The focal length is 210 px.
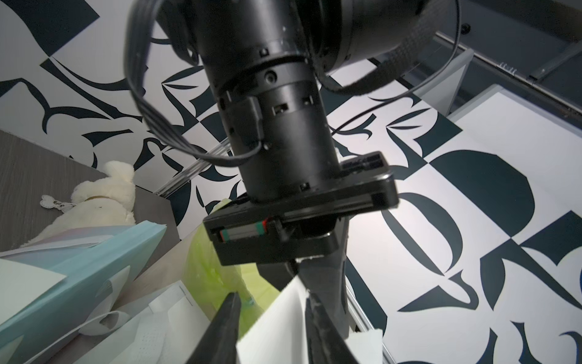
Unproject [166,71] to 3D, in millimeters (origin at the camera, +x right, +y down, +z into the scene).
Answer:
(-331, -273, 533)

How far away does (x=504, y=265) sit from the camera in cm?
49.6

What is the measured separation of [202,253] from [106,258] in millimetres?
126

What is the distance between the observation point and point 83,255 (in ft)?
0.620

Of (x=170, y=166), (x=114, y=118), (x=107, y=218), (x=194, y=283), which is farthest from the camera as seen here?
(x=170, y=166)

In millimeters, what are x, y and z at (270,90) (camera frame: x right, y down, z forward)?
(-9, -37, 90)

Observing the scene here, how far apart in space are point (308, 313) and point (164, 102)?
0.677 m

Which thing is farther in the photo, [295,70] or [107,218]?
[107,218]

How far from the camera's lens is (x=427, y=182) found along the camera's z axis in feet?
1.978

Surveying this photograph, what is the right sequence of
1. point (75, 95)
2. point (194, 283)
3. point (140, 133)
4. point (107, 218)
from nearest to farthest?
point (194, 283) < point (107, 218) < point (75, 95) < point (140, 133)

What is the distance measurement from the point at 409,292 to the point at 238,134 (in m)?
0.596

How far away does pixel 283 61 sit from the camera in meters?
0.093

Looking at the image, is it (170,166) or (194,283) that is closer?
(194,283)

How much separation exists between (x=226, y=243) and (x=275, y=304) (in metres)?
0.044

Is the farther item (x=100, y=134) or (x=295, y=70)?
(x=100, y=134)

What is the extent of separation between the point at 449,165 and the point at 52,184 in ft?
3.216

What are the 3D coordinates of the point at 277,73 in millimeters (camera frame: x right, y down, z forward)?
(-6, -44, 91)

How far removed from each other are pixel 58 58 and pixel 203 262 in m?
0.519

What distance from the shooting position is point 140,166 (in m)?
0.679

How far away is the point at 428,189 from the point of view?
595mm

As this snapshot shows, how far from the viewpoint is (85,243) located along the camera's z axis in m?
0.215

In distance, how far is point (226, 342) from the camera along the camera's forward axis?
0.222 feet

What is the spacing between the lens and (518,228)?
51.7 centimetres
